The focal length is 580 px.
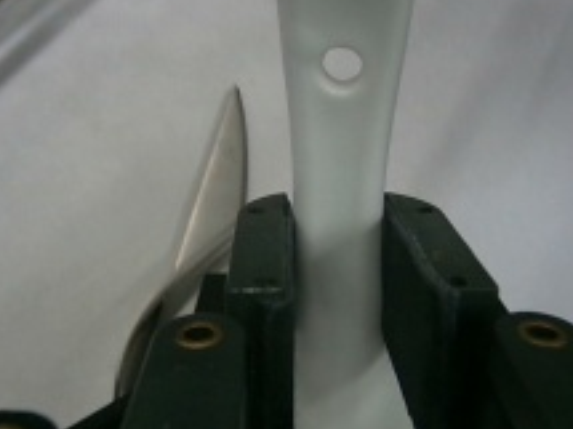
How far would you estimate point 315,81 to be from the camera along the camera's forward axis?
9.3 centimetres

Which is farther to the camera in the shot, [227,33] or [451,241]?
[227,33]

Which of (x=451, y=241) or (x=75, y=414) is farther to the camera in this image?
(x=75, y=414)

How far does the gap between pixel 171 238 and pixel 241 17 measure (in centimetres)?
9.7

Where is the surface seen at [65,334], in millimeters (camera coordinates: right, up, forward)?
(-65, -35, 170)

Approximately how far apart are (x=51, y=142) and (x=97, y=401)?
0.085 metres

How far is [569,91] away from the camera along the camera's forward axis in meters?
0.248

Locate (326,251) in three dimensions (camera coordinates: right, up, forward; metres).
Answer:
(0.007, -0.006, 0.095)

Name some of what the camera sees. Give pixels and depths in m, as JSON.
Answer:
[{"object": "white ceramic spoon", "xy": [342, 83], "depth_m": 0.092}]

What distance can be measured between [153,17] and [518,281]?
16.7cm

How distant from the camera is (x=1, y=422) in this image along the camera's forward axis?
0.061m

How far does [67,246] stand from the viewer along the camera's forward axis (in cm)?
18.0

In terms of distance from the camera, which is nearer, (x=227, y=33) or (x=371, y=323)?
(x=371, y=323)

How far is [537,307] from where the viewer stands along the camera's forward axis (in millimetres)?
204

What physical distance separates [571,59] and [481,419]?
0.750 feet

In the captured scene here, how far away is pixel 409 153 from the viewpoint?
0.218 meters

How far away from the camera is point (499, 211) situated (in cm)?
21.6

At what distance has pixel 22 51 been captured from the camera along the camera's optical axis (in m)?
0.203
